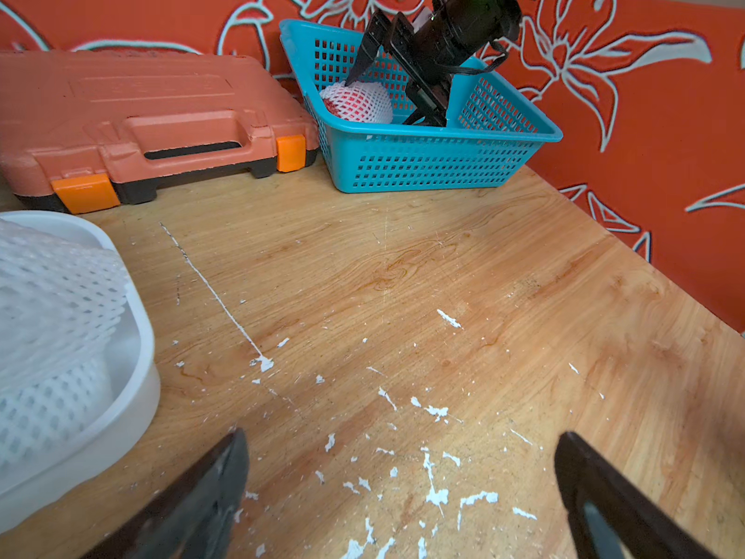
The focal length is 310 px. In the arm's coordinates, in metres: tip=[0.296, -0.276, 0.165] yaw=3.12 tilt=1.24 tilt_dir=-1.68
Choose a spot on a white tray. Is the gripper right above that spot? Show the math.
White tray: at (102, 451)
Going straight down, the gripper lands at: (344, 521)
Offset right in the image ≈ -0.132 m
Offset up in the image ≈ 0.019 m
Image right, in the arm's axes = (cos(yaw), sin(yaw)) = (cos(3.12), sin(3.12)) = (-1.000, 0.022)
Image up, in the arm's axes = (-sin(yaw), cos(yaw)) = (-0.022, -1.000)
Move = offset right × image right + offset up × image up = -0.132 × (-1.000, 0.022) + 0.019 × (-0.022, -1.000) = (0.132, -0.022) m
New position = tip + move = (0.296, -0.276) + (0.132, -0.022) = (0.428, -0.298) m
Length of the move = √(0.132² + (-0.022)²) = 0.134 m
Lined up (within 0.02 m)? 0.134 ≥ 0.02, so no
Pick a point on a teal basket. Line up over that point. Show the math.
Teal basket: at (381, 158)
Going straight down, the gripper lands at: (344, 521)
Offset right in the image ≈ -0.007 m (as if seen from straight overhead; perspective puts the point's pixel right of the landing spot)
Offset up in the image ≈ 0.305 m
Image right, in the arm's axes = (cos(yaw), sin(yaw)) = (cos(3.12), sin(3.12)) = (-1.000, 0.022)
Image up, in the arm's axes = (-sin(yaw), cos(yaw)) = (-0.022, -1.000)
Move = offset right × image right + offset up × image up = -0.007 × (-1.000, 0.022) + 0.305 × (-0.022, -1.000) = (0.000, -0.305) m
New position = tip + move = (0.296, -0.276) + (0.000, -0.305) = (0.296, -0.581) m
Length of the move = √(0.000² + (-0.305)²) = 0.305 m
Lined up before the move (within 0.02 m)? 0.305 ≥ 0.02, so no
